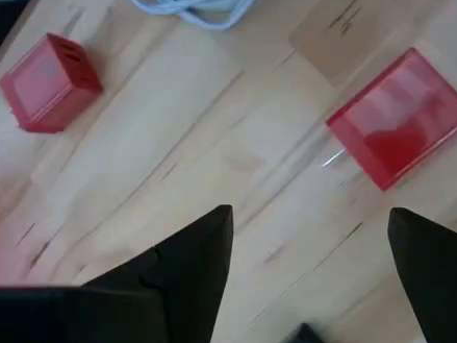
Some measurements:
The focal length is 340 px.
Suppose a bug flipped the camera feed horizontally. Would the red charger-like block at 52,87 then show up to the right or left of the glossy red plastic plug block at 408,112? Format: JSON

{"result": "right"}

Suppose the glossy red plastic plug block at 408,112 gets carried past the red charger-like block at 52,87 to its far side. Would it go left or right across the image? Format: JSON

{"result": "left"}

